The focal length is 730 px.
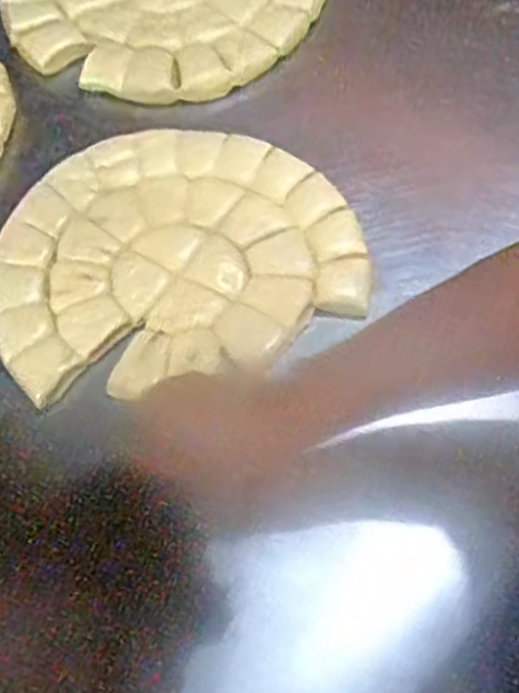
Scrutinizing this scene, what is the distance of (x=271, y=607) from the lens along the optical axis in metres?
0.54

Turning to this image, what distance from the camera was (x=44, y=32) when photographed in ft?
2.63

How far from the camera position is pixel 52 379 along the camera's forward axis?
618mm

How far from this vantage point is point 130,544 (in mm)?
543

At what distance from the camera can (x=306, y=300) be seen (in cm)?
63.9

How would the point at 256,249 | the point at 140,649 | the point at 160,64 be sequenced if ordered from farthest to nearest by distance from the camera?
the point at 160,64 > the point at 256,249 > the point at 140,649

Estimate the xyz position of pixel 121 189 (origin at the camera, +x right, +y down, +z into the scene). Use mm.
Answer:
(-128, -144, 715)

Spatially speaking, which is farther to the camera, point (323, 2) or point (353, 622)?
point (323, 2)

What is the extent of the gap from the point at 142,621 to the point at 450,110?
54.9 centimetres

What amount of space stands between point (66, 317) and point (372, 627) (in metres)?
0.37

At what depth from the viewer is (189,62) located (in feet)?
2.54

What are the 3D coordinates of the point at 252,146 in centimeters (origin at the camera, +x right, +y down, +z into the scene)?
(-0.6, -18.6, 72.2)

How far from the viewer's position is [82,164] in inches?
28.41

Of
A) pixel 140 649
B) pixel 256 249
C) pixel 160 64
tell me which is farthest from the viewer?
pixel 160 64

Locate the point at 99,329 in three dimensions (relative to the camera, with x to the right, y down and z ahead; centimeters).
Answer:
(-13.7, -1.2, 64.2)

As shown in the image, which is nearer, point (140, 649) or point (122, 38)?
point (140, 649)

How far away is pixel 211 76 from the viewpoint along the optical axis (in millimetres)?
774

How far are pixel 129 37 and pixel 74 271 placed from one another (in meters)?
0.29

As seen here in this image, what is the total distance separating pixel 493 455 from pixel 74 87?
1.851ft

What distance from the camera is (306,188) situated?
2.283ft

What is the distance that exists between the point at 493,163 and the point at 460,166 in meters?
0.03

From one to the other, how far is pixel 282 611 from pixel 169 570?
0.09 metres
